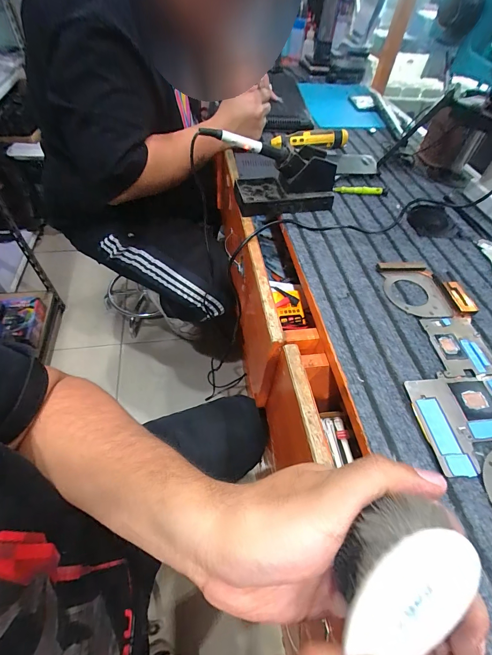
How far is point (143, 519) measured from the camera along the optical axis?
0.587 feet

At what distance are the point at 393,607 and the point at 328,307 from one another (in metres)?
0.308

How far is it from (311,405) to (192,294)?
50.8cm

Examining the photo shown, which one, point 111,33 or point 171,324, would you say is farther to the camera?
point 171,324

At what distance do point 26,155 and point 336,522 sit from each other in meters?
1.821

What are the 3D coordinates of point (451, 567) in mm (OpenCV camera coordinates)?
(78, 91, 114)

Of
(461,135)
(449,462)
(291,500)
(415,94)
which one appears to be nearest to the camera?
(291,500)

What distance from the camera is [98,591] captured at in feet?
0.846

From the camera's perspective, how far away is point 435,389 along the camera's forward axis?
323 millimetres

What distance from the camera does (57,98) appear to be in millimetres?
494

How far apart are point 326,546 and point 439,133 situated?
0.764m

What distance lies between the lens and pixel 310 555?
0.427ft

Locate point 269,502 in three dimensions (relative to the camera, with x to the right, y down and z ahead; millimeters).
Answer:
(11, 84, 145)

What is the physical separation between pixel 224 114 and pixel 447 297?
55.6 centimetres

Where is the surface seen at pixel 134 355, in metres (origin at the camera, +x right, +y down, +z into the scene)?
(-0.453, 0.112, 1.220)

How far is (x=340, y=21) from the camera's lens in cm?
100.1

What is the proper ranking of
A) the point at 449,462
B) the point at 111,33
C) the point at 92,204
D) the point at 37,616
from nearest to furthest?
the point at 37,616 → the point at 449,462 → the point at 111,33 → the point at 92,204

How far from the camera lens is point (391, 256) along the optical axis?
0.467m

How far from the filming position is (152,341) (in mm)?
1263

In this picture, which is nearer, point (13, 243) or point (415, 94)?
point (415, 94)

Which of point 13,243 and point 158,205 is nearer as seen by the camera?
point 158,205

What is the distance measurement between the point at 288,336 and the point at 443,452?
200 millimetres

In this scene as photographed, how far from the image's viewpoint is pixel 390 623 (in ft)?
0.388
